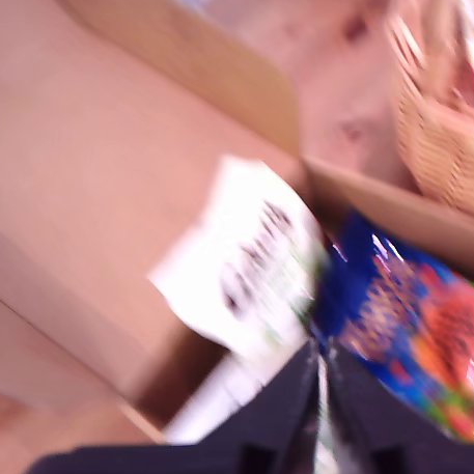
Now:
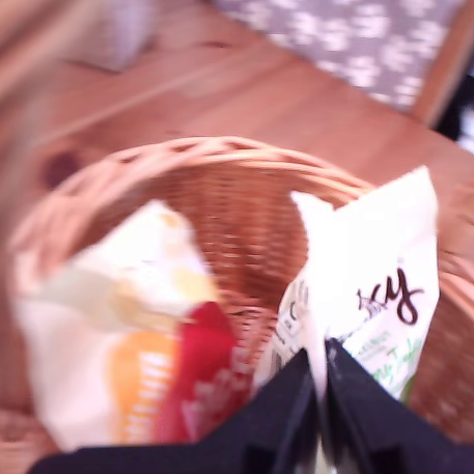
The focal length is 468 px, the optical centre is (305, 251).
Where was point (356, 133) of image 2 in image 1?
out of view
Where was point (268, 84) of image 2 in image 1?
out of view
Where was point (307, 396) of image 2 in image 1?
on the gripper
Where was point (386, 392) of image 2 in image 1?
on the gripper
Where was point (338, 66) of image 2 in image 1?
out of view
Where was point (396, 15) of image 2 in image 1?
out of view
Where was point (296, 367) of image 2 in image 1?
on the gripper
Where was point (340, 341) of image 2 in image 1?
moved
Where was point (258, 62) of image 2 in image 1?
out of view
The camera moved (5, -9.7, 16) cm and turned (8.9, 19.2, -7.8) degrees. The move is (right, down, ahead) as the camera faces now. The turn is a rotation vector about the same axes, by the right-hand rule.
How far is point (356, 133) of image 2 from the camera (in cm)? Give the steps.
Same point in image 1: out of view, so can't triangulate
Depth by eye ~ 45.9 cm
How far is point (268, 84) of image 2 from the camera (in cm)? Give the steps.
Same point in image 1: out of view, so can't triangulate
Depth by eye ~ 49.1 cm
